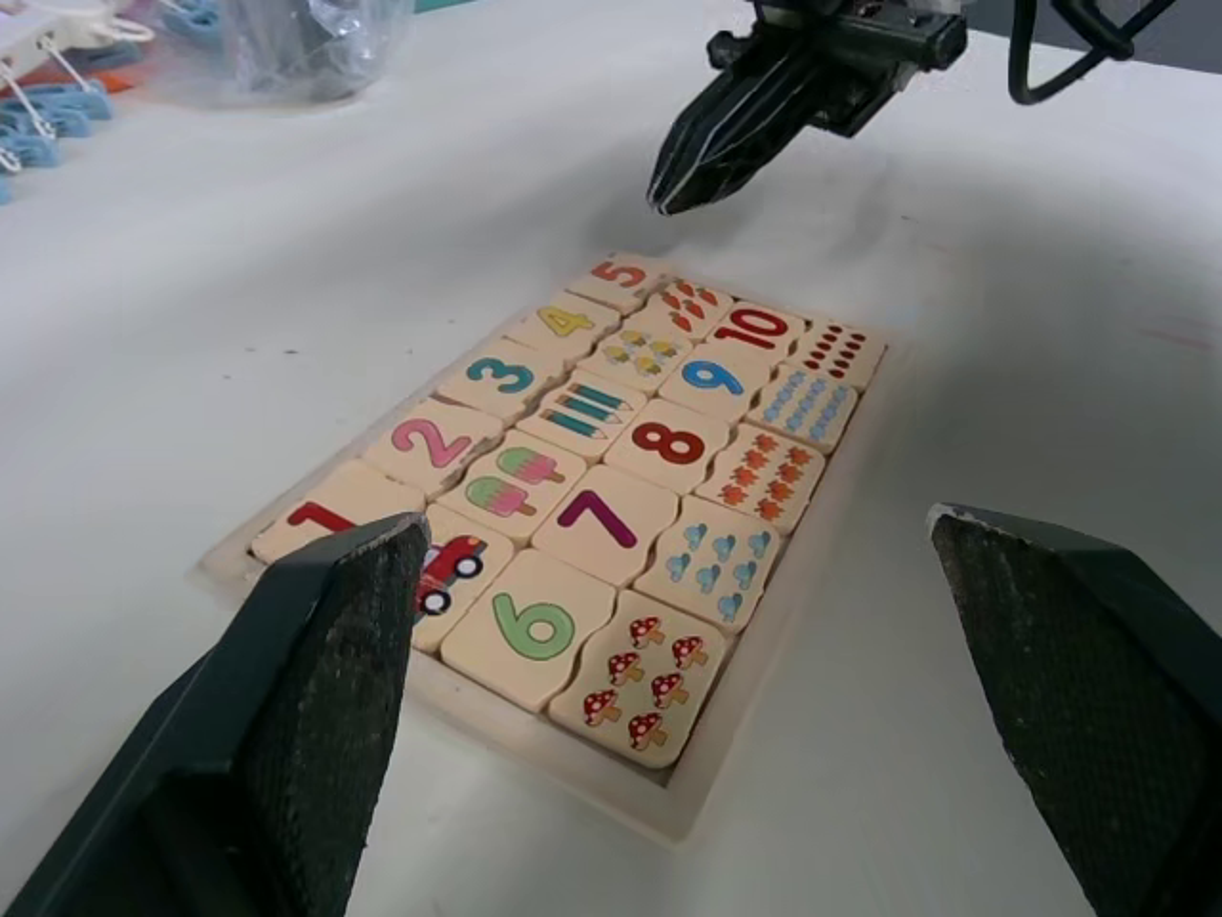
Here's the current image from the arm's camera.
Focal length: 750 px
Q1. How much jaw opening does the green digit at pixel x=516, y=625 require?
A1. ~0.017m

